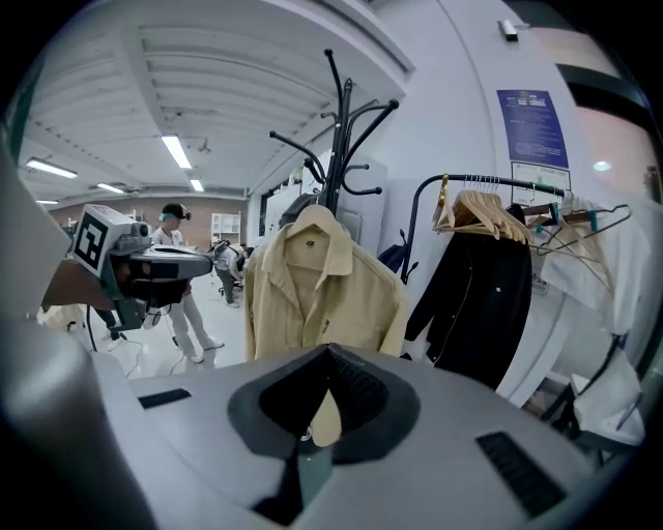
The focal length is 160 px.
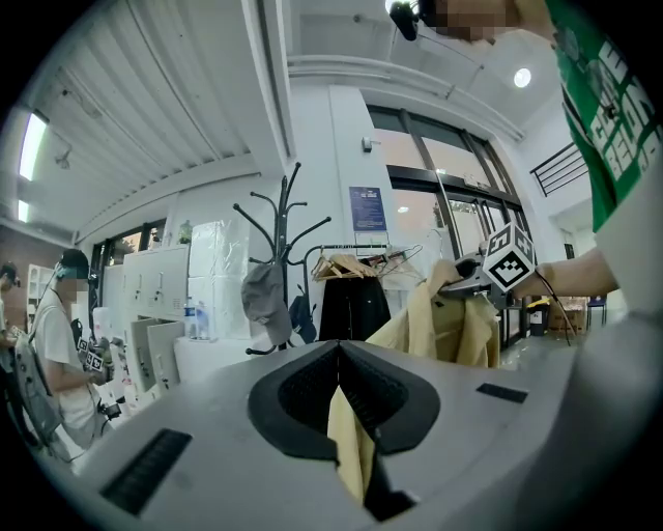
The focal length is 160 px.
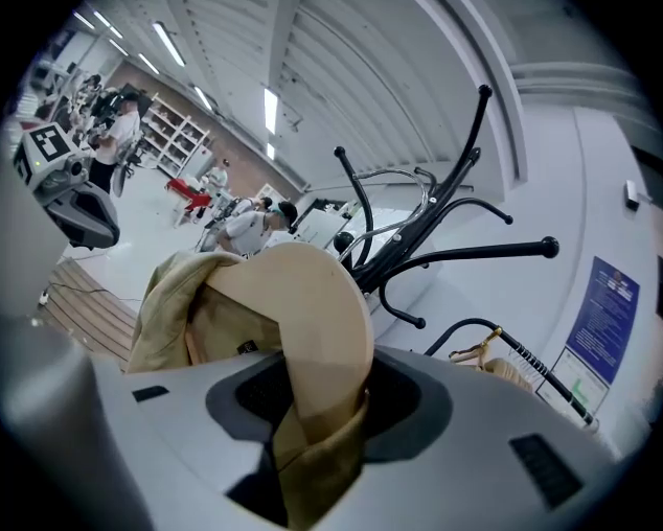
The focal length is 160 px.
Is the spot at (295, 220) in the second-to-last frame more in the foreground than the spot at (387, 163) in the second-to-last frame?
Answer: Yep.
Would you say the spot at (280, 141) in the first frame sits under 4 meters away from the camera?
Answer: Yep.
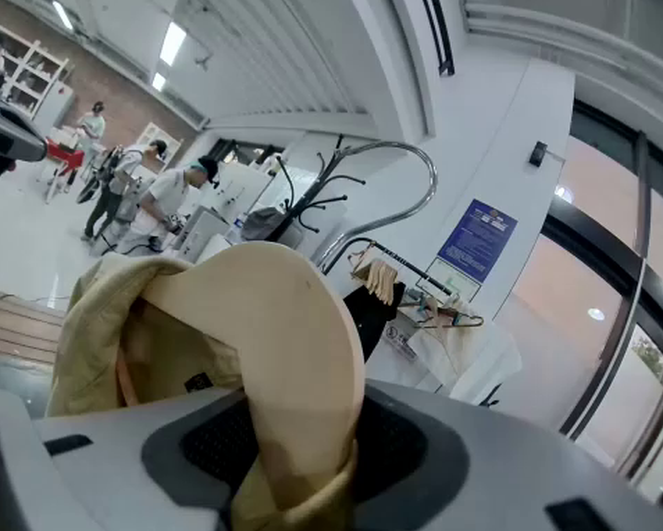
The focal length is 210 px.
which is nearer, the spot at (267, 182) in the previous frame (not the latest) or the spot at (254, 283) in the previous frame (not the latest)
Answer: The spot at (254, 283) in the previous frame (not the latest).
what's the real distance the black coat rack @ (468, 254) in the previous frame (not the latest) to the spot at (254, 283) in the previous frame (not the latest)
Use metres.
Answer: Approx. 0.2 meters.
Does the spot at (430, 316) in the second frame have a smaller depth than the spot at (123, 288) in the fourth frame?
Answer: Nope.
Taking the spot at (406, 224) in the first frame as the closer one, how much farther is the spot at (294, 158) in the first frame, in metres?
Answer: Approx. 1.3 meters.
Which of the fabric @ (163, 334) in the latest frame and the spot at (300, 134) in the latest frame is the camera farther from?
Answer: The spot at (300, 134) in the latest frame.
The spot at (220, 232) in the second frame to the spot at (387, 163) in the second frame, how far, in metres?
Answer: Approx. 2.2 meters.
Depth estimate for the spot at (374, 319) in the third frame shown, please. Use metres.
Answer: Approx. 0.7 meters.
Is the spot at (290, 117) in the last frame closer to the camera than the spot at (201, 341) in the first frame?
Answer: Nope.
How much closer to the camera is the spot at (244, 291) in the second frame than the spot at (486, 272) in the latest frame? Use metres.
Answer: 0.6 meters.
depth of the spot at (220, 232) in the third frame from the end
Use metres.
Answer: Approx. 0.8 meters.
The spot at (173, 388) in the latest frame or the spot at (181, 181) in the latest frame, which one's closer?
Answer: The spot at (173, 388) in the latest frame.
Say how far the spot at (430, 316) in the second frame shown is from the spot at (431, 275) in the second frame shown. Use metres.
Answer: Approx. 0.1 meters.
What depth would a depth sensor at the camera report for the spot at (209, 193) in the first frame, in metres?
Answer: Approx. 3.8 meters.
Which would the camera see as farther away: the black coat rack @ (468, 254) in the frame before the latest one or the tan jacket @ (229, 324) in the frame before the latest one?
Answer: The black coat rack.
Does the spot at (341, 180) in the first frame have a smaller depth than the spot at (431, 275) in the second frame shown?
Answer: Nope.
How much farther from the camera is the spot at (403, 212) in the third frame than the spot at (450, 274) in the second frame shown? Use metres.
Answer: 0.3 meters.
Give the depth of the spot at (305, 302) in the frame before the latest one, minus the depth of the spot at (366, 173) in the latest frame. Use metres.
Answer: -1.6 meters.
